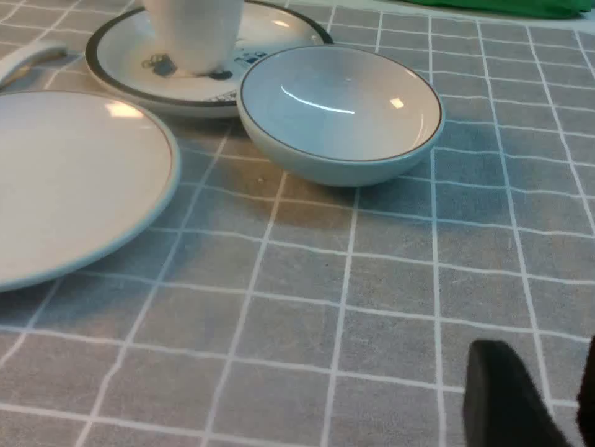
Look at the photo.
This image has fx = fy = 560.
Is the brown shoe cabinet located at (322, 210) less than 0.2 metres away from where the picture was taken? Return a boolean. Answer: brown shoe cabinet not visible
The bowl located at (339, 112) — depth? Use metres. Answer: 0.393
